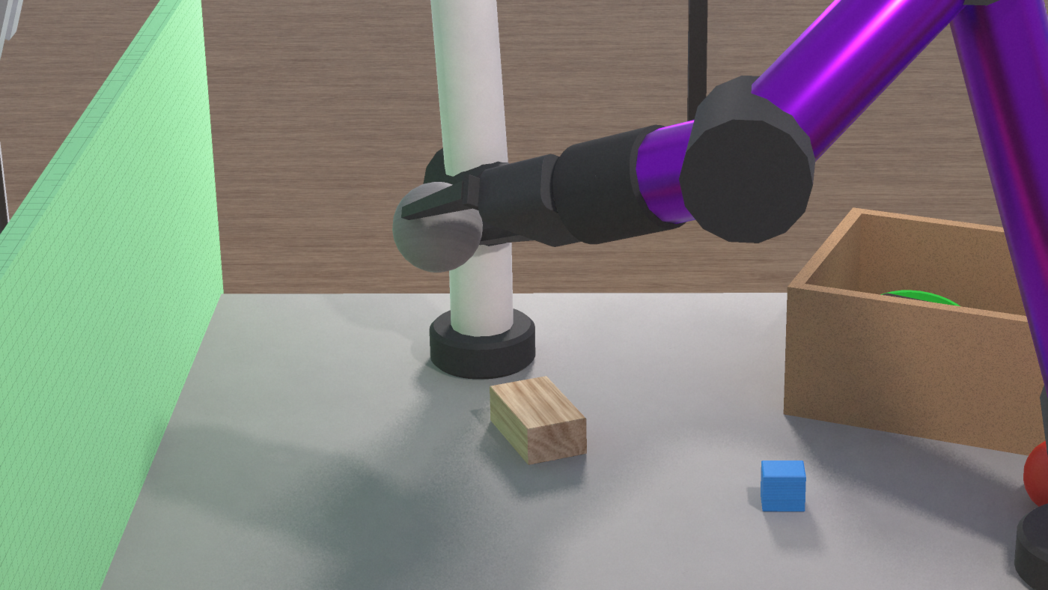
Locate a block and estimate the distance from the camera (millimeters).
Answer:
(538, 420), 1861 millimeters

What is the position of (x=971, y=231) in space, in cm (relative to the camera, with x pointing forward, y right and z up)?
(200.9, 40.1, 5.7)

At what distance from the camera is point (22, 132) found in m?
5.431

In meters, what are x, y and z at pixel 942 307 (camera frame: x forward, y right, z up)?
(1.846, 0.345, -0.010)

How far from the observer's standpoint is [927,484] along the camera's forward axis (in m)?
1.817

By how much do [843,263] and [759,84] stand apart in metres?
0.586

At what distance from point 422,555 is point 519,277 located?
282.3cm

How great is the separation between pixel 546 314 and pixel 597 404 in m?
0.203

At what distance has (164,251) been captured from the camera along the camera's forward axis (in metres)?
1.929

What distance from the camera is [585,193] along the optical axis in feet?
4.946

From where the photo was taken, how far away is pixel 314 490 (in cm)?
182.6

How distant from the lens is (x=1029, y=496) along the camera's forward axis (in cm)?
176.4

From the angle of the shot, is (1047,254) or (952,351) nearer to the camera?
(1047,254)

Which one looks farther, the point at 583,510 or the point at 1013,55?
the point at 583,510

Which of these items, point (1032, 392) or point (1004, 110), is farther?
point (1032, 392)

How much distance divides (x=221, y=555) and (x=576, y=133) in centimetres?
368.2

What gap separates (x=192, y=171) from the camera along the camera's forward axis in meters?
2.056

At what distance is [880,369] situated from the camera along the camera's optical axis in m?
1.885
